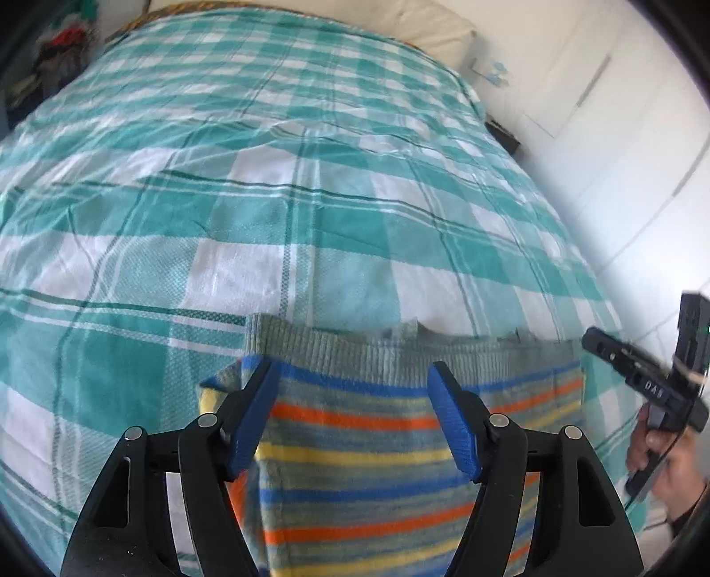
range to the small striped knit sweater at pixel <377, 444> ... 16.5 centimetres
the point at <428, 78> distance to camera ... 82.2 centimetres
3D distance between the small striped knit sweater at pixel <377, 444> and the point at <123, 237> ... 27.3 centimetres
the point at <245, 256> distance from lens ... 21.4 centimetres
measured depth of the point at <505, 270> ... 32.4 centimetres
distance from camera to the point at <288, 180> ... 28.6 centimetres
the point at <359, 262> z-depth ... 24.4 centimetres
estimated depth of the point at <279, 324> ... 18.7 centimetres
